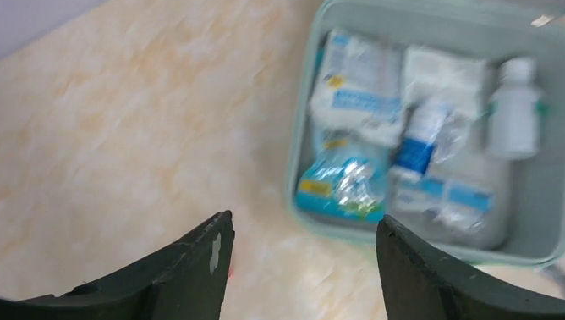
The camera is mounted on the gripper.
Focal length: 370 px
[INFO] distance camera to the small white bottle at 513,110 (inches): 13.9
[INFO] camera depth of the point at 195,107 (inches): 16.1
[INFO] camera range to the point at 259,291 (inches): 14.8
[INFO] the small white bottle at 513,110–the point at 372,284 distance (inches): 8.9
